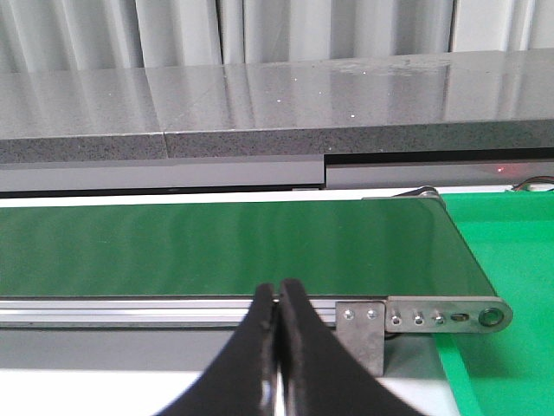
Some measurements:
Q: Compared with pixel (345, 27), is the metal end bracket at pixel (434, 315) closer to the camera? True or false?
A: True.
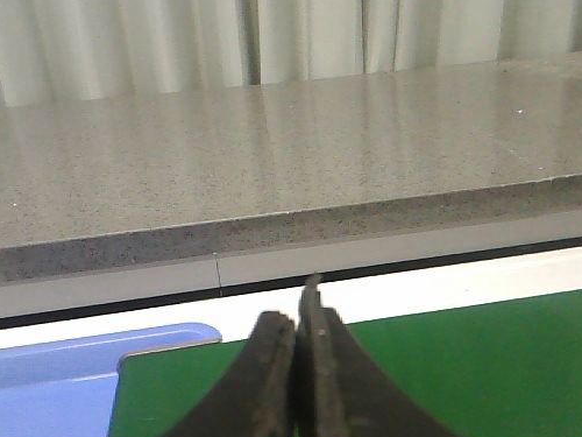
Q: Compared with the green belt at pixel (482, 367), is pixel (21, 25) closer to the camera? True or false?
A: False.
